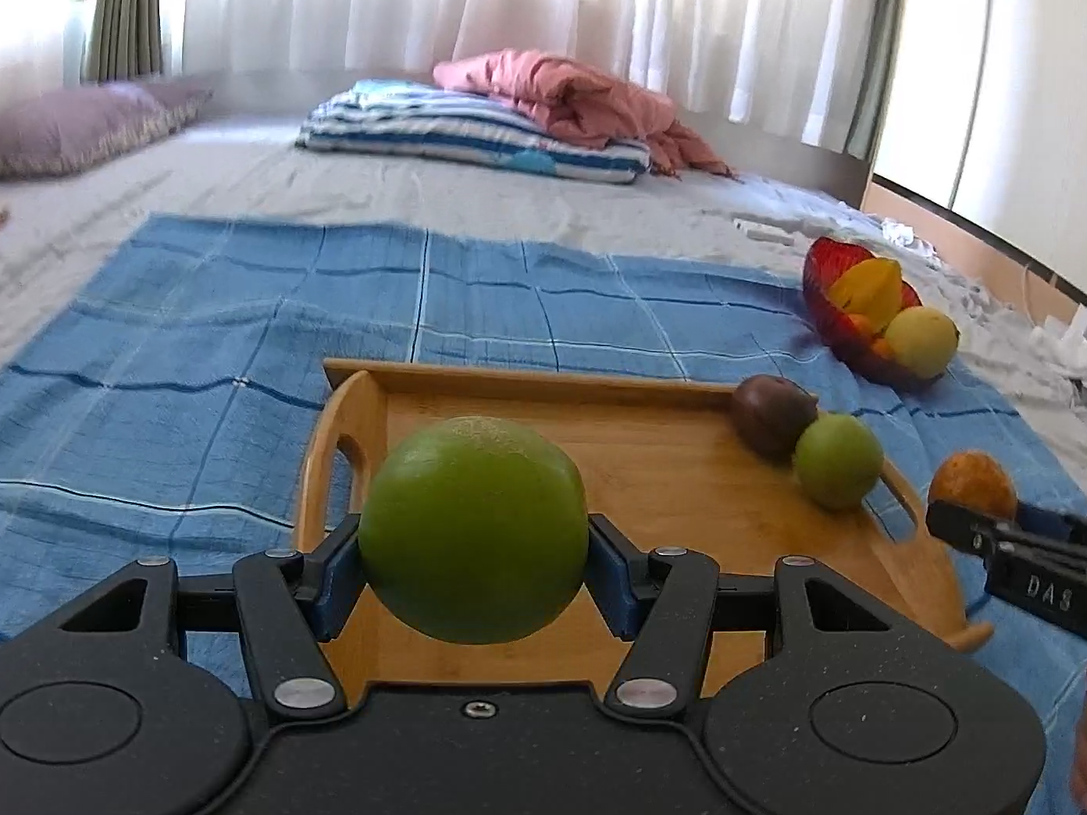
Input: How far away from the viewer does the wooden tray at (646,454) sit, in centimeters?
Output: I'd say 35.7 centimeters.
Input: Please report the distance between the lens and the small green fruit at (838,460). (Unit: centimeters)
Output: 30.7 centimeters.
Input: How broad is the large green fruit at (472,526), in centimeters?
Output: That'd be about 5.2 centimeters.
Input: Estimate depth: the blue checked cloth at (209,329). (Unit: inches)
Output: Maybe 16.3 inches.
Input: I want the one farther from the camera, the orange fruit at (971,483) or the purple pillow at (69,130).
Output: The purple pillow sits farther back.
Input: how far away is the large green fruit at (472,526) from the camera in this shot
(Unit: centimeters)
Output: Roughly 11.8 centimeters.
